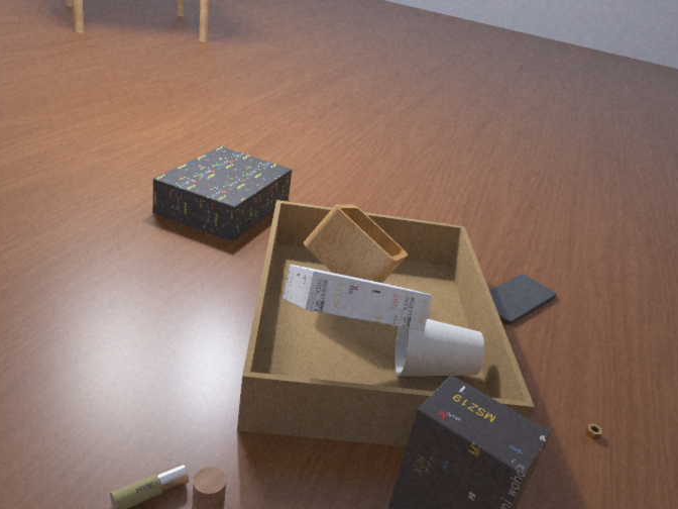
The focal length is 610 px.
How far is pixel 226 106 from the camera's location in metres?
1.522

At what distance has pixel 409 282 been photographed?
935 mm

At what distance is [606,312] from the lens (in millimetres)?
953

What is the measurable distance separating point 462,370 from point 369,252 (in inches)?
7.50

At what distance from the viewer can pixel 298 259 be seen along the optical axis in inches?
37.18

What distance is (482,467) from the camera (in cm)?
46.8

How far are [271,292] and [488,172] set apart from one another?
756mm

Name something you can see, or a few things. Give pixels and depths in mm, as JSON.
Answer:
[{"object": "cup", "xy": [438, 350], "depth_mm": 706}, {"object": "box", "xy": [221, 192], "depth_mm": 968}, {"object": "bin", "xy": [354, 245], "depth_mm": 799}]

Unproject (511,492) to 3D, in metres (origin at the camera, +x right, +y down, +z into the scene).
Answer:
(0.131, 0.181, 0.459)

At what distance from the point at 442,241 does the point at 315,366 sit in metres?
0.344

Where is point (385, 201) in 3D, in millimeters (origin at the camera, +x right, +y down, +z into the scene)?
(92, -103, 1185)

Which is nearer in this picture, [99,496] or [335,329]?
[99,496]

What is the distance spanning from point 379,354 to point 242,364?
17.2 centimetres

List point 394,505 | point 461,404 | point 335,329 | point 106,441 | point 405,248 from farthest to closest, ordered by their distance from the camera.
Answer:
point 405,248, point 335,329, point 106,441, point 394,505, point 461,404

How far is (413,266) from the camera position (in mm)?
980

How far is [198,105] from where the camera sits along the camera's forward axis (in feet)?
4.904

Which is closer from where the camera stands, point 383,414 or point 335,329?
point 383,414

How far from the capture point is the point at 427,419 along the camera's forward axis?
1.596 ft
